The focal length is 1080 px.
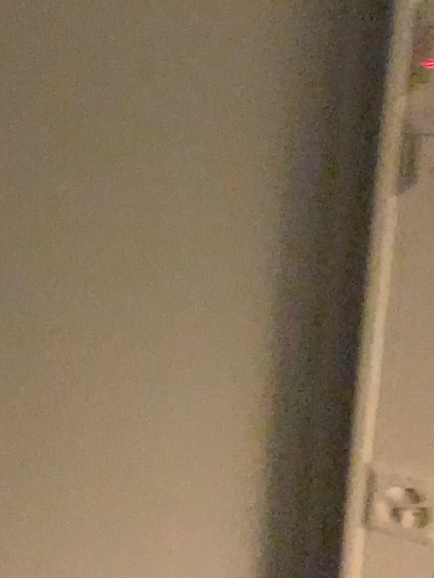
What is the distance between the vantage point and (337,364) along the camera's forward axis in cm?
123

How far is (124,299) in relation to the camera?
1.32 metres

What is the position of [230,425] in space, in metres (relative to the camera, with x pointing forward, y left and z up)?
(1.35, -0.02, -0.17)

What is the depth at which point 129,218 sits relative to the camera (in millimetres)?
1267

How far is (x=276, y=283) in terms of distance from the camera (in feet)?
4.07

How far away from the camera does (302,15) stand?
3.62ft

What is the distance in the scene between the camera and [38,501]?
151 cm

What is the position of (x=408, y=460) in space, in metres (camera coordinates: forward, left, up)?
(1.18, -0.20, -0.18)

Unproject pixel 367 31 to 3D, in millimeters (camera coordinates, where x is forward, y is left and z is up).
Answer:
(1065, -151, 257)

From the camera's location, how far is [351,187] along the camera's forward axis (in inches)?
44.8

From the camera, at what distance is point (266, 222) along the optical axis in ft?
3.99

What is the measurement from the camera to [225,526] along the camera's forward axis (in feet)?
4.67
